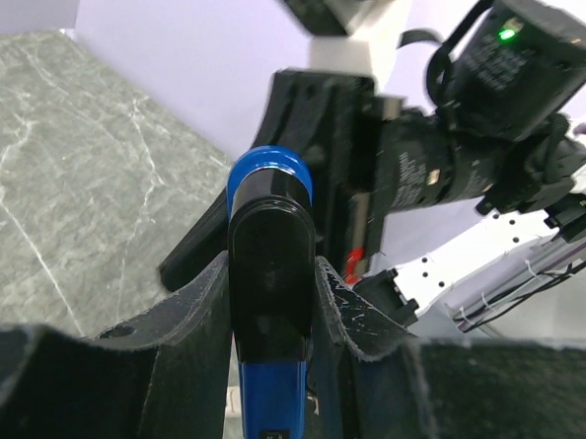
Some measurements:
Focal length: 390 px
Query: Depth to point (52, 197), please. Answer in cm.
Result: 48.9 cm
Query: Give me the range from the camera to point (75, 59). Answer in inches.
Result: 28.0 in
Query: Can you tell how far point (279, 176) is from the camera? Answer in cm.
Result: 13.0 cm
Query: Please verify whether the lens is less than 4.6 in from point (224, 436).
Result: Yes
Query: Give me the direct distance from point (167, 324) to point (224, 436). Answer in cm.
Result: 2.6 cm
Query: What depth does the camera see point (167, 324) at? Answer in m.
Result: 0.079 m
